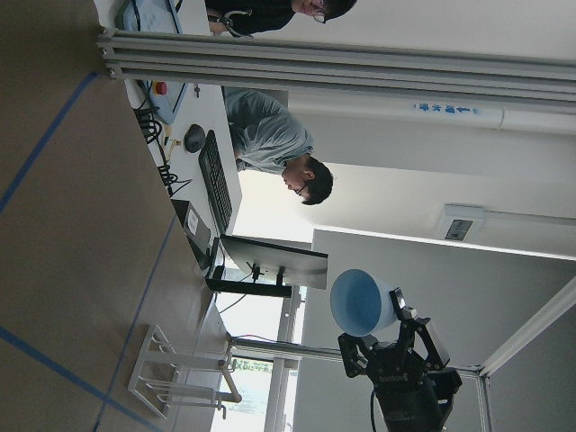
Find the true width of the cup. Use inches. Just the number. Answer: 3.4
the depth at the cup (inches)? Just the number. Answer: 23.5
